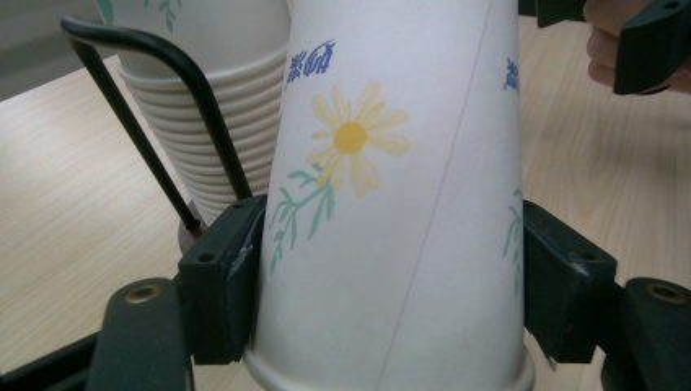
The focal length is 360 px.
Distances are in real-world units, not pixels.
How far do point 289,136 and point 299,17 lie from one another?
2.3 cm

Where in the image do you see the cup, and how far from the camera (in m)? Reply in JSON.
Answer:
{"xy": [391, 202], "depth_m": 0.055}

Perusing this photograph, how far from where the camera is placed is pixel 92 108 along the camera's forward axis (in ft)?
1.136

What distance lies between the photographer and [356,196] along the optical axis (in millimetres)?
56

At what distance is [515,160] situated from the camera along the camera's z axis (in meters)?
0.064

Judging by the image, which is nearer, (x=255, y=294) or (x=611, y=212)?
(x=255, y=294)

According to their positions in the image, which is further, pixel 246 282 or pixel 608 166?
pixel 608 166

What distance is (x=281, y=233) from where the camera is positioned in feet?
0.203

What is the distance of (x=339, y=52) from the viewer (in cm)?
5.9

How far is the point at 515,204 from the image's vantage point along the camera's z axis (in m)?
0.063

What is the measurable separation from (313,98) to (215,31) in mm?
74

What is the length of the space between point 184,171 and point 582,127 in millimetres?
282

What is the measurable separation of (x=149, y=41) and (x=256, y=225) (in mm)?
67

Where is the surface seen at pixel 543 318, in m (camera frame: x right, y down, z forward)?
(0.037, 0.023, 0.066)

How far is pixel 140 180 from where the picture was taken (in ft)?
0.850

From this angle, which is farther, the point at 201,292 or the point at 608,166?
the point at 608,166

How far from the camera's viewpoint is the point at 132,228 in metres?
0.224

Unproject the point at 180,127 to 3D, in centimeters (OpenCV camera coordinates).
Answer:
(-6.3, -2.6, 13.3)
